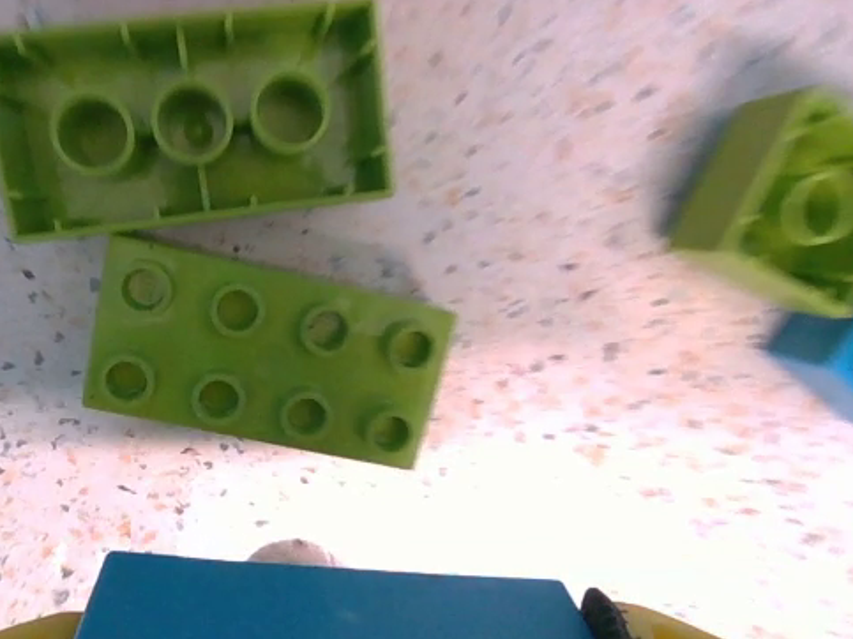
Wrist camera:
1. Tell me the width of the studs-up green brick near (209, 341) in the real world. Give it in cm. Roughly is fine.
3 cm
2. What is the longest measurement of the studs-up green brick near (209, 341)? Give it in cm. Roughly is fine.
6 cm
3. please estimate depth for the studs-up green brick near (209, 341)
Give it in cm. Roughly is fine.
12 cm
